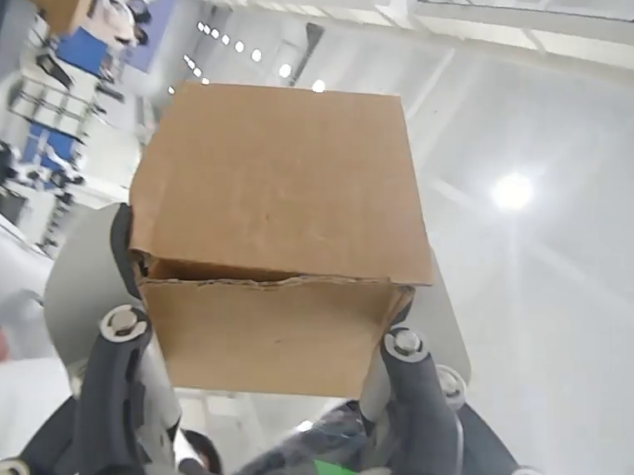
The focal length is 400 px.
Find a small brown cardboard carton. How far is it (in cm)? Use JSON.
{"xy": [281, 239], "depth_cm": 9.6}
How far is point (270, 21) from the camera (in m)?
7.88
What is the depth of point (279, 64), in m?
8.04
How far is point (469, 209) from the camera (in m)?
6.17
